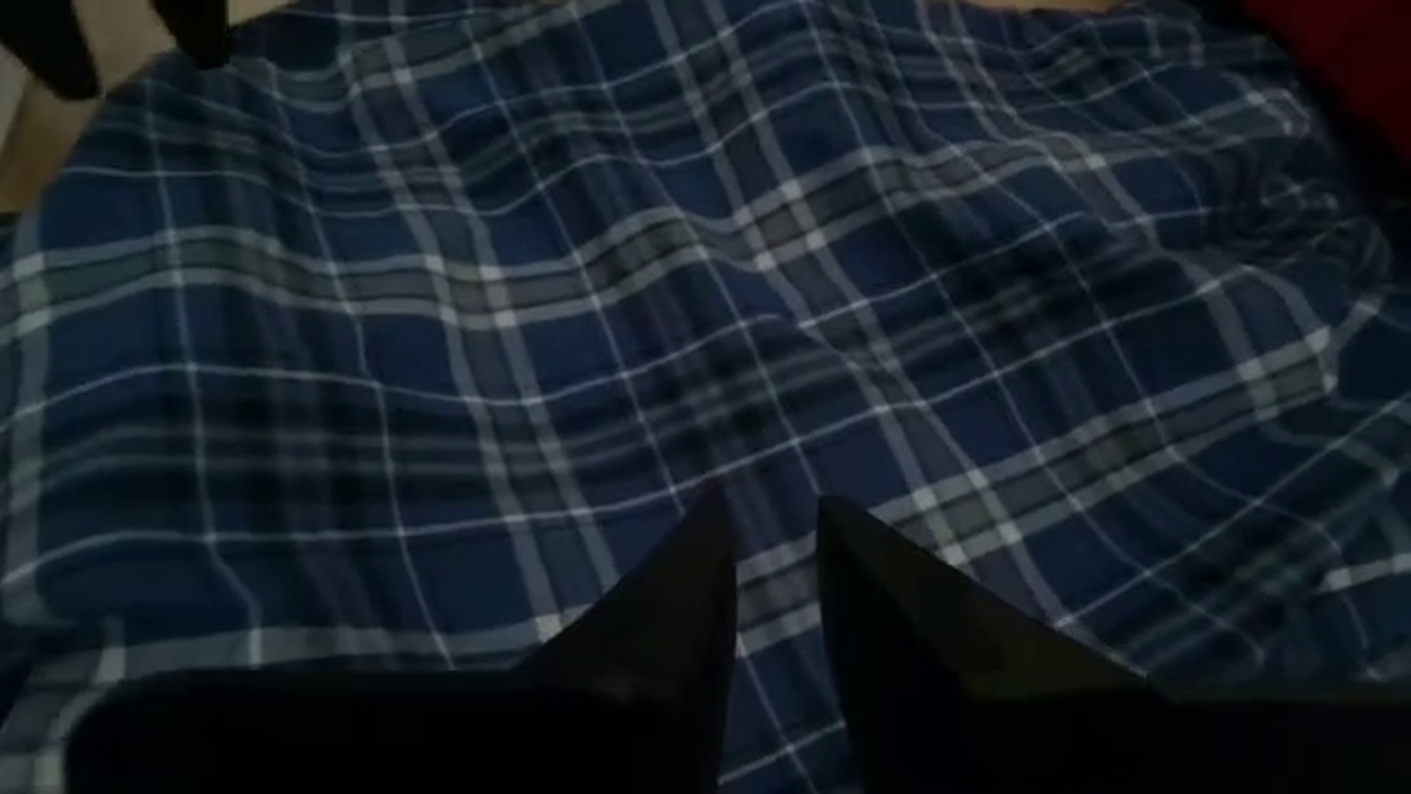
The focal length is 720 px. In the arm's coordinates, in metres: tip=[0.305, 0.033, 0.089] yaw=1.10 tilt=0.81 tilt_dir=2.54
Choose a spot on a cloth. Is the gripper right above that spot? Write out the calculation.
Cloth: at (770, 561)
Where the gripper would land: (705, 615)
Offset right in the picture ~ 0.017 m
Offset up in the picture ~ 0.014 m
Picture right, in the arm's axes = (cos(yaw), sin(yaw)) = (cos(1.10), sin(1.10)) = (0.454, 0.891)
Picture up, in the arm's axes = (-sin(yaw), cos(yaw)) = (-0.891, 0.454)
Move = offset right * picture right + offset up * picture up = 0.017 * (0.454, 0.891) + 0.014 * (-0.891, 0.454) = (-0.005, 0.022) m
New position = tip + move = (0.305, 0.033) + (-0.005, 0.022) = (0.300, 0.055) m
Distance to move = sqrt((-0.005)**2 + 0.022**2) = 0.023 m
Lined up (within 0.02 m)? 0.023 >= 0.02, so no
